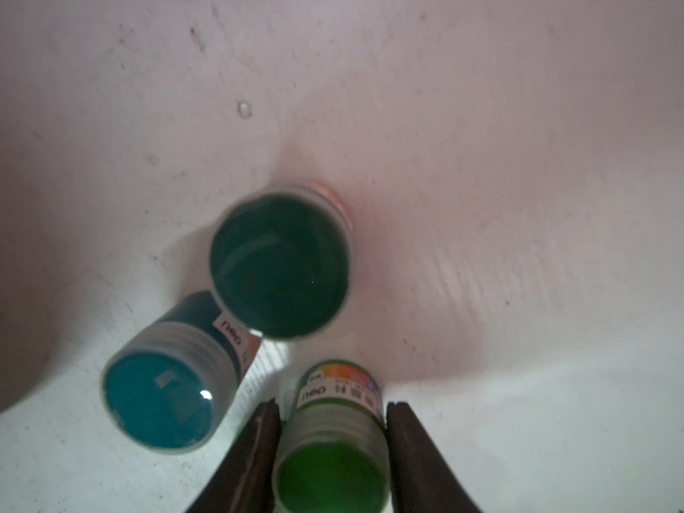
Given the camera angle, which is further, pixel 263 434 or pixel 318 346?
pixel 318 346

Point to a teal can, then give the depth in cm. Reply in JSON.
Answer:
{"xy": [164, 400], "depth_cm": 7.7}

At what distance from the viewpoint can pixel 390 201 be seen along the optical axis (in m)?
0.091

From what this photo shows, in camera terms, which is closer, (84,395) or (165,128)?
(165,128)

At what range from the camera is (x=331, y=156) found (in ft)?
0.288

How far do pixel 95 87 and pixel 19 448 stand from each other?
0.158 meters

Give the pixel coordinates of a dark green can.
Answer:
[280,266]

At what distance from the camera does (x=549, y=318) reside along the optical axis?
3.91 inches

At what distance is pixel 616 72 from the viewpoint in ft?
0.257

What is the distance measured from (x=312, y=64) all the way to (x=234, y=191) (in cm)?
4.2

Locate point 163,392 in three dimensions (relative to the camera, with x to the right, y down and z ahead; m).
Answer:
(-0.048, 0.034, 0.076)

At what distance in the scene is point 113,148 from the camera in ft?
0.294

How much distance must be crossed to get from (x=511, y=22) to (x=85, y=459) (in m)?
0.225

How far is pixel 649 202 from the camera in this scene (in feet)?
0.285

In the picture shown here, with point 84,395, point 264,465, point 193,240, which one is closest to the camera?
point 264,465

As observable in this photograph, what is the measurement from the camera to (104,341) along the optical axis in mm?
111

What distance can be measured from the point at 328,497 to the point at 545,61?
12.3 cm

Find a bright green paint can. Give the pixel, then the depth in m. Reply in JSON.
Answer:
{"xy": [332, 448], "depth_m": 0.074}

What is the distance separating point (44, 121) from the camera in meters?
0.088

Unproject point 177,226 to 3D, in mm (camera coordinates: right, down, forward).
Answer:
(-55, -9, 96)
